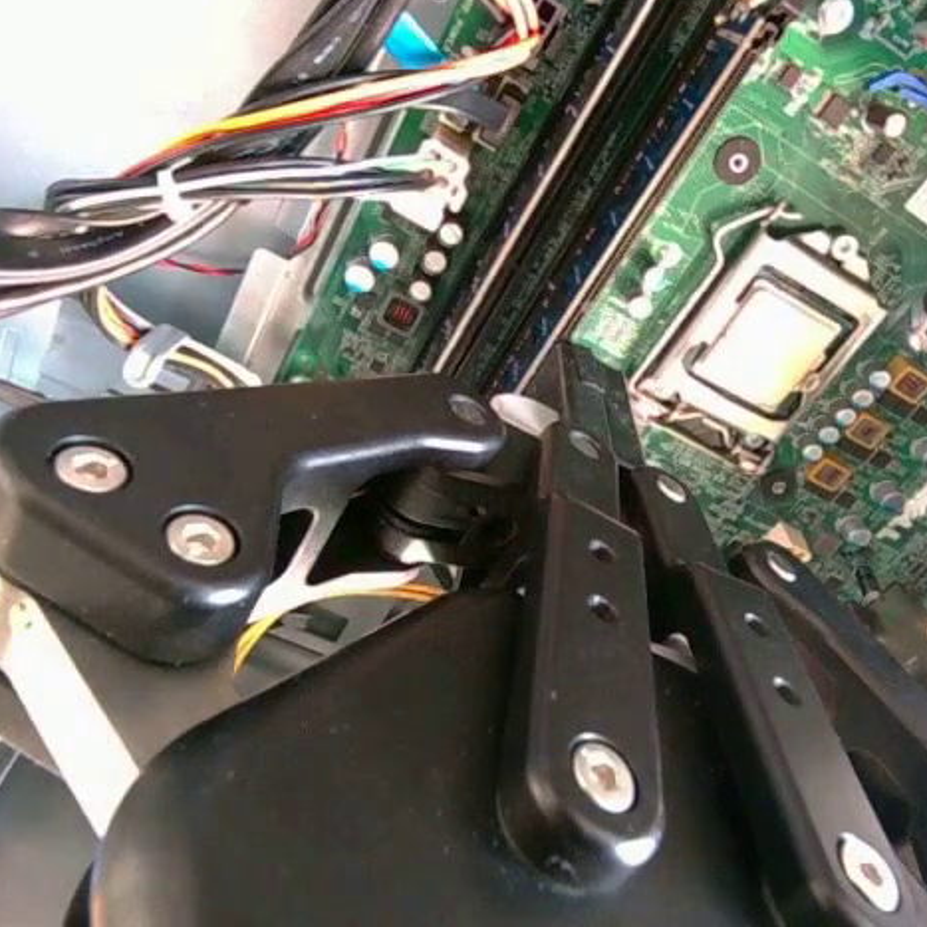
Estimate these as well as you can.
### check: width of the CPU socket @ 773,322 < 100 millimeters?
yes

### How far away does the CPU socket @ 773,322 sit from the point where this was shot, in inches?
8.7

